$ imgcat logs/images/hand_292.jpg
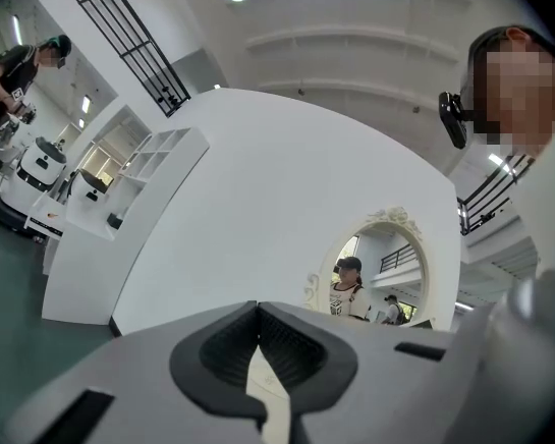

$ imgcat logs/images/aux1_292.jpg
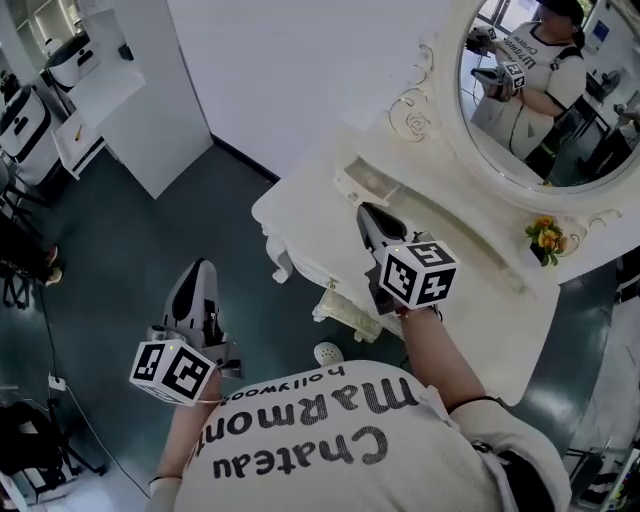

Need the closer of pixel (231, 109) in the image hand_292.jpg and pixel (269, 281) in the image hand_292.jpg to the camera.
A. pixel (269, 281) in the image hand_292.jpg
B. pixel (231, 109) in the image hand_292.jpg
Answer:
A
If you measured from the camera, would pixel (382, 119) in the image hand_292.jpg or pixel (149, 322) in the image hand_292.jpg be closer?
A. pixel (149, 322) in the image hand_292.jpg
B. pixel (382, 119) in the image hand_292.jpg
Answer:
A
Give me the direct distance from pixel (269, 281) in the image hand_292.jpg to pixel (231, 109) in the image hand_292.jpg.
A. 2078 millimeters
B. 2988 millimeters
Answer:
A
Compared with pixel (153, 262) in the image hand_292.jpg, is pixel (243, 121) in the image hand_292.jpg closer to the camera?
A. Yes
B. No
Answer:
B
